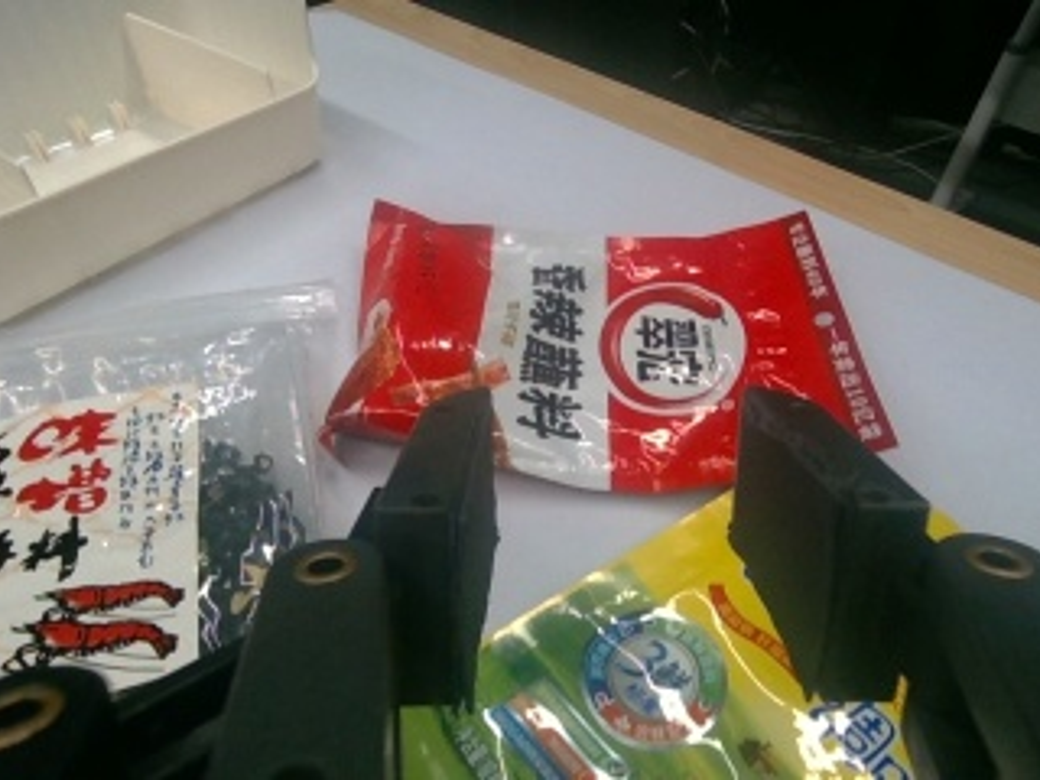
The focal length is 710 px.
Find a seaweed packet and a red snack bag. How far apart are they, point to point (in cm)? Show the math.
Seaweed packet: pixel (89, 456), depth ≈ 23.8 cm
Red snack bag: pixel (615, 333), depth ≈ 32.1 cm
Difference in the image plane ≈ 19.2 cm
Depth difference = 32.1 − 23.8 = 8.3 cm
Total distance = √(difference in the image plane² + depth difference²) = √(19.2² + 8.3²) = 20.9 cm
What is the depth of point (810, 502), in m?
0.078
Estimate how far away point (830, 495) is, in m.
0.073
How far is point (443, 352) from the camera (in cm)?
28.4
